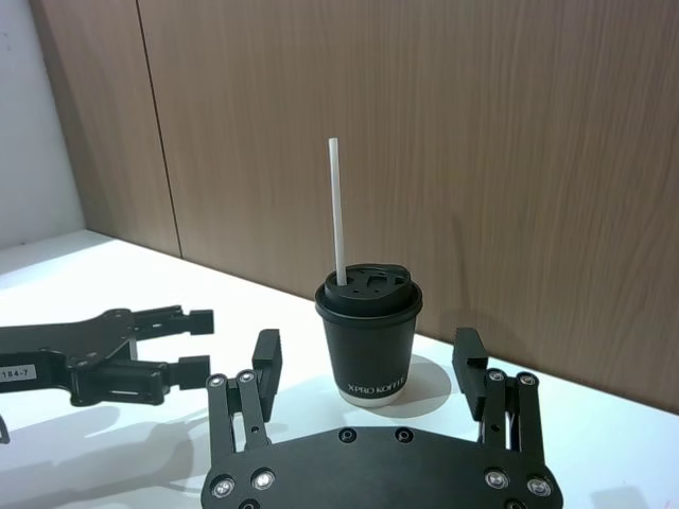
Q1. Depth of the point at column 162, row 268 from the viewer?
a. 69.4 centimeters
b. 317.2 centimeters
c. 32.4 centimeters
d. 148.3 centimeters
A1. a. 69.4 centimeters

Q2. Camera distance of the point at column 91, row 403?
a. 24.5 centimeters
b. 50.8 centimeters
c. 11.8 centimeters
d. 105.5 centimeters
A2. a. 24.5 centimeters

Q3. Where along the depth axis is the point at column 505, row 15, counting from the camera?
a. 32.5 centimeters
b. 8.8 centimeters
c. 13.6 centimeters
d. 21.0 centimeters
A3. a. 32.5 centimeters

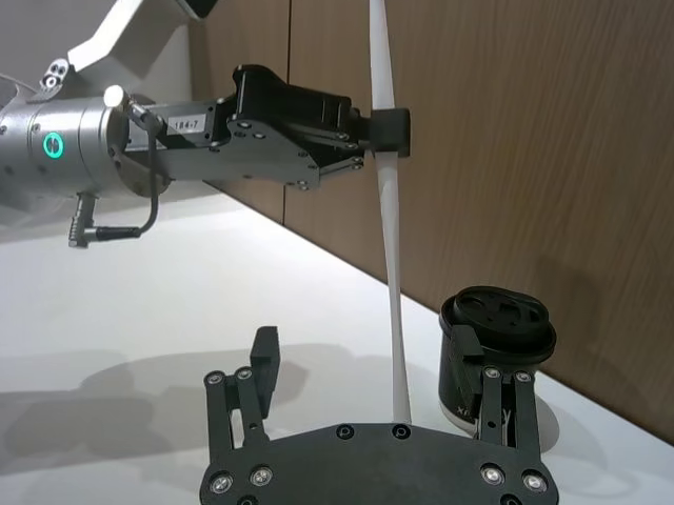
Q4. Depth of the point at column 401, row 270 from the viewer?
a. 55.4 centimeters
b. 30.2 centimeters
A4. a. 55.4 centimeters

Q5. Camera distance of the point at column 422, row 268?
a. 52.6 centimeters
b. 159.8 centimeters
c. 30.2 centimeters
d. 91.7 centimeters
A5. a. 52.6 centimeters

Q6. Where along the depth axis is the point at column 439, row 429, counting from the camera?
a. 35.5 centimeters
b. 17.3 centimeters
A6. a. 35.5 centimeters

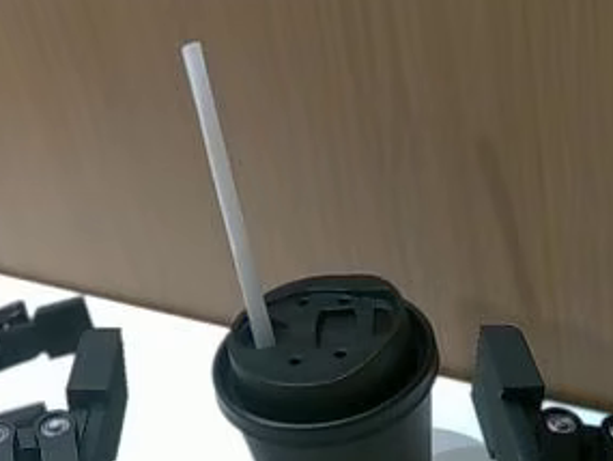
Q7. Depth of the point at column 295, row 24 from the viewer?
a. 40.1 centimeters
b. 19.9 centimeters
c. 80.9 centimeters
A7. a. 40.1 centimeters

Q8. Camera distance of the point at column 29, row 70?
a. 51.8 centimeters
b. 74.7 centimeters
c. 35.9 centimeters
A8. a. 51.8 centimeters

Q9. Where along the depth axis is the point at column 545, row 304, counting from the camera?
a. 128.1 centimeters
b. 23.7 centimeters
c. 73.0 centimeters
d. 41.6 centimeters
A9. d. 41.6 centimeters

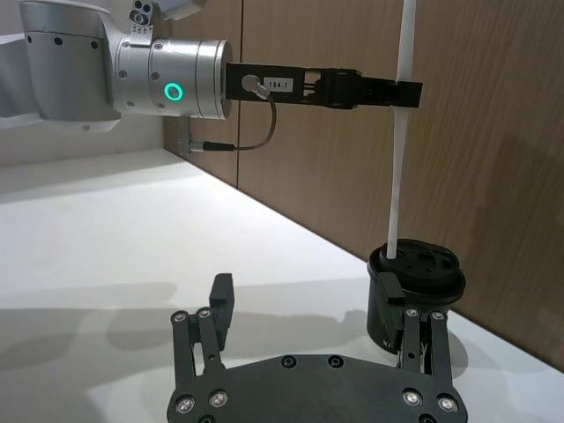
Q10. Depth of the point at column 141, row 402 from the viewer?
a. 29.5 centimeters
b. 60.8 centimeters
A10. a. 29.5 centimeters

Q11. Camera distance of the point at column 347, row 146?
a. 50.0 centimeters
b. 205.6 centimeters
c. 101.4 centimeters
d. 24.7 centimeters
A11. a. 50.0 centimeters

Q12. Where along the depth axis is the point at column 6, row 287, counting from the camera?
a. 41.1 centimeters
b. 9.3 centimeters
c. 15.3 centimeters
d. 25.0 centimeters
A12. a. 41.1 centimeters

